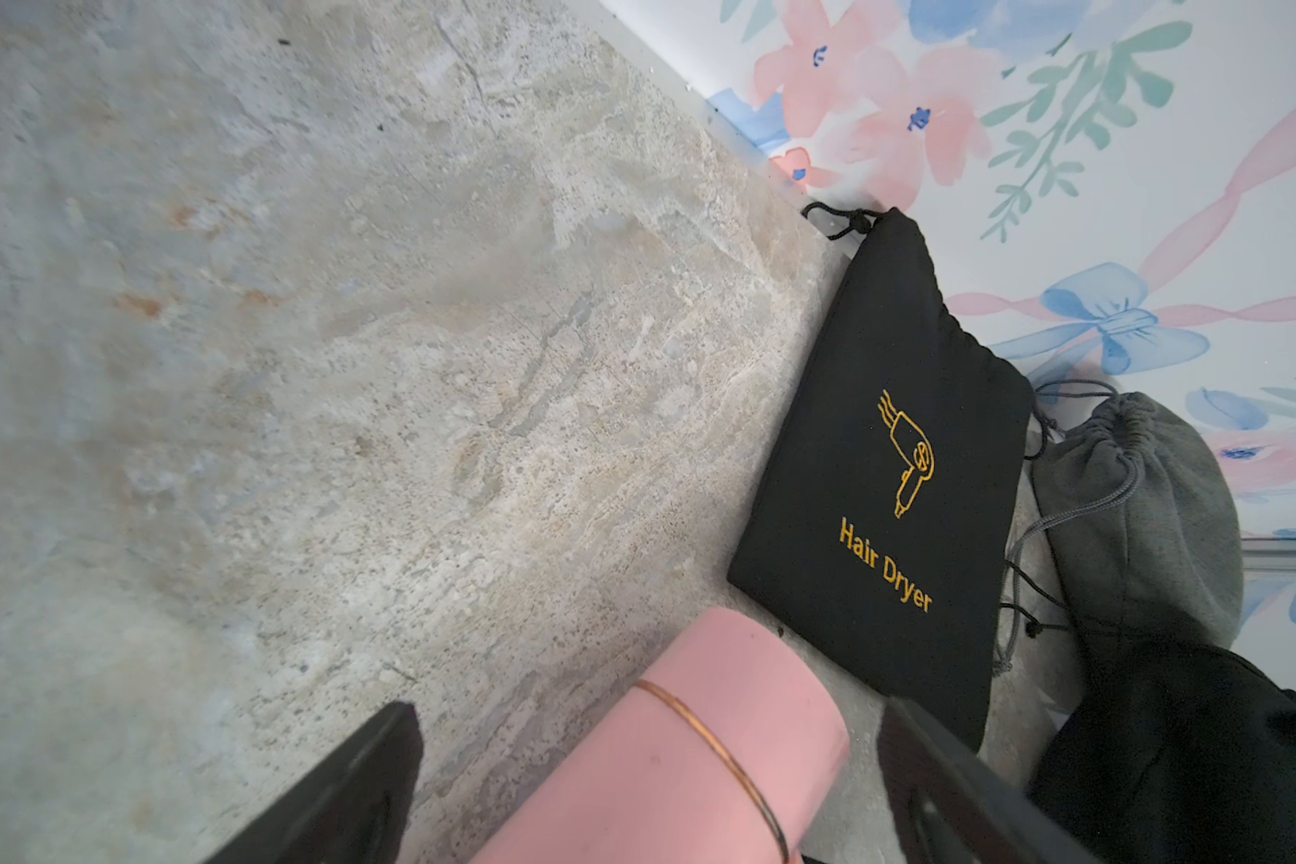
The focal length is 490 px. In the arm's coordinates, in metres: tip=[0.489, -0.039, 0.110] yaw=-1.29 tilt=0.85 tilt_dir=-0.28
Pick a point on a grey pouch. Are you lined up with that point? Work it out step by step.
Grey pouch: pixel (1142, 513)
Going straight down, the gripper lands at: (517, 649)
Gap right in the image ≈ 0.402 m
Gap up in the image ≈ 0.056 m
Image right, in the arm's axes = (cos(yaw), sin(yaw)) = (cos(-1.29), sin(-1.29)) = (0.277, -0.961)
Image up, in the arm's axes = (-sin(yaw), cos(yaw)) = (0.961, 0.277)
Move = gap right × image right + gap up × image up = 0.402 × (0.277, -0.961) + 0.056 × (0.961, 0.277) = (0.165, -0.371) m
Goal = tip + move = (0.489, -0.039) + (0.165, -0.371) = (0.654, -0.410) m
Distance to move = √(0.165² + (-0.371)²) = 0.406 m
Lined up (within 0.02 m)? 0.406 ≥ 0.02, so no
